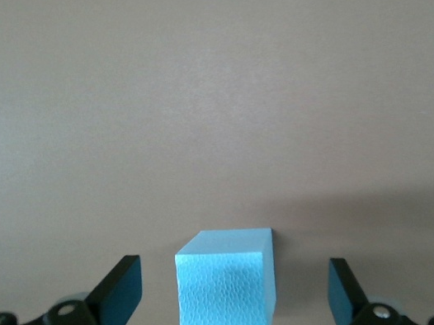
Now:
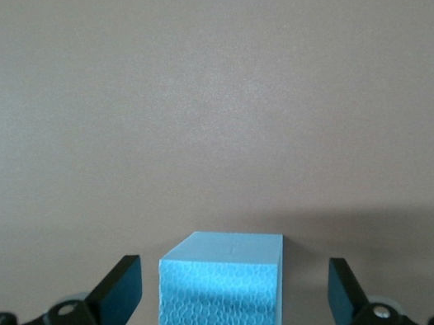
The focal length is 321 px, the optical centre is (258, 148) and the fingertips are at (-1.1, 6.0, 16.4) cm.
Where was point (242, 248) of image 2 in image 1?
[237, 241]
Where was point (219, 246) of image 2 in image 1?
[220, 241]
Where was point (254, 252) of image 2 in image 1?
[245, 244]
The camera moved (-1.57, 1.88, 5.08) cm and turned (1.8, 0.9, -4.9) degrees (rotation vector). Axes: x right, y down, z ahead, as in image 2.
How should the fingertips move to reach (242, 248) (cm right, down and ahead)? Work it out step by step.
Match in image 1: (237, 241)
Lens distortion: small
Corrected for the turn = (237, 241) rotated by (-1.8, -0.9, 4.9) degrees = (223, 250)
Parallax in x = 223 − 242 = -19 px
Pixels from centre = 223 − 258 = -35 px
Depth = (focal length × move right − pixels from centre × move ahead) ÷ parallax = (321 × (-1.57) − (-35) × 5.08) ÷ (-19) = (-503.97 − (-177.8)) ÷ (-19) = -326.17 ÷ (-19) = 17.2 cm
Right of the camera = (x − centre x) × depth ÷ focal length = (242 − 258) × 17.2 ÷ 321 = -0.9 cm
Down from the camera = (y − centre y) × depth ÷ focal length = (248 − 148) × 17.2 ÷ 321 = 5.4 cm
Offset = (right, down, depth) − fingertips = (-0.9, 5.4, 17.2) − (-1.1, 6.0, 16.4) = (0.2, -0.6, 0.8) cm
Is that point where the fingertips would close? maybe
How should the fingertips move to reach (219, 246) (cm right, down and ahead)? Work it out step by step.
Match in image 1: (220, 241)
Lens distortion: small
Corrected for the turn = (220, 241) rotated by (-1.8, -0.9, 4.9) degrees = (206, 248)
Parallax in x = 206 − 219 = -13 px
Pixels from centre = 206 − 258 = -52 px
Depth = (focal length × move right − pixels from centre × move ahead) ÷ parallax = (321 × (-1.57) − (-52) × 5.08) ÷ (-13) = (-503.97 − (-264.16)) ÷ (-13) = -239.81 ÷ (-13) = 18.4 cm
Right of the camera = (x − centre x) × depth ÷ focal length = (219 − 258) × 18.4 ÷ 321 = -2.2 cm
Down from the camera = (y − centre y) × depth ÷ focal length = (246 − 148) × 18.4 ÷ 321 = 5.6 cm
Offset = (right, down, depth) − fingertips = (-2.2, 5.6, 18.4) − (-1.1, 6.0, 16.4) = (-1.1, -0.4, 2.0) cm
Is that point where the fingertips would close? no
